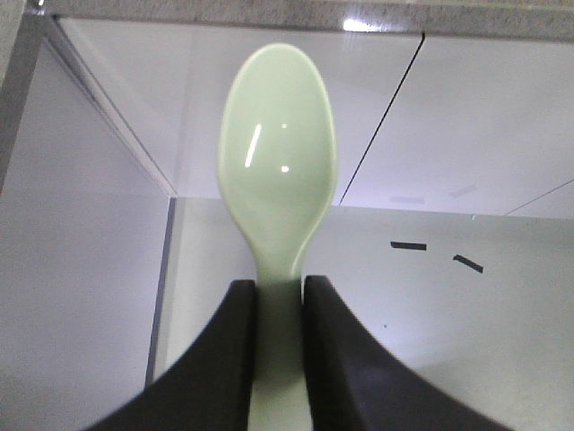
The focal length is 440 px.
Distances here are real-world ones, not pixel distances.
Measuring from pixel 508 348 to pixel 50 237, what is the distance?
44.74 inches

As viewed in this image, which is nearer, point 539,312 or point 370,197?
point 370,197

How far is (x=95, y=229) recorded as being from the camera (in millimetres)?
698

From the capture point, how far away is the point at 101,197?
0.71 m

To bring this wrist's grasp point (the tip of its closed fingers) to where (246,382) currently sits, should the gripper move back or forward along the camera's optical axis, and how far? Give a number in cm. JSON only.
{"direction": "back", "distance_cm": 3.6}

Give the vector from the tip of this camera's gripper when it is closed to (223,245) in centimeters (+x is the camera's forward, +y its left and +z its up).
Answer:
(113.6, 14.9, -11.4)

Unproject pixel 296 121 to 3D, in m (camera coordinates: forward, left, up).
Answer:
(0.131, -0.006, 0.022)

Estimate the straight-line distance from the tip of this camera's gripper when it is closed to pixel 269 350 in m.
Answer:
0.02

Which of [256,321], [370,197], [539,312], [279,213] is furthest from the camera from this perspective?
[539,312]

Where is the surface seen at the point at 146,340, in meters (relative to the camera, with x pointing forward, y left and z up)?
(1.055, 0.306, -0.346)

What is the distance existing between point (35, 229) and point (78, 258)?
13.5 centimetres

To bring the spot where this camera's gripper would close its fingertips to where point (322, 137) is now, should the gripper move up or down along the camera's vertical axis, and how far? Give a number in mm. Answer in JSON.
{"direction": "up", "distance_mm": 47}

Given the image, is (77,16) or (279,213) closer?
(279,213)

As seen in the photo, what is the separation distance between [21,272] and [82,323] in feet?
0.73

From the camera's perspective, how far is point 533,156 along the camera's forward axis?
0.78 m

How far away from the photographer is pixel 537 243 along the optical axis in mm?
1213

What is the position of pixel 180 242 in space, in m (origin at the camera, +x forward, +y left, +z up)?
(1.229, 0.264, -0.133)

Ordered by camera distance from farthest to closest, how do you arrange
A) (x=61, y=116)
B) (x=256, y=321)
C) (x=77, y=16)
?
(x=61, y=116), (x=77, y=16), (x=256, y=321)

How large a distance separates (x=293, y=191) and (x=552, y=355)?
1.33 meters

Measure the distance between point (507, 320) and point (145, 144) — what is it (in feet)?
3.33

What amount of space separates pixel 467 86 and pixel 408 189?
0.46 m

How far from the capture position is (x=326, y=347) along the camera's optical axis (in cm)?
8.3

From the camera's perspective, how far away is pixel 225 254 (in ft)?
4.11

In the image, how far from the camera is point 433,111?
2.107ft

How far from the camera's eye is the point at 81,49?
1.747ft

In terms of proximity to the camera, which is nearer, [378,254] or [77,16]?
[77,16]

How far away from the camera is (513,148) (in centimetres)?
75.4
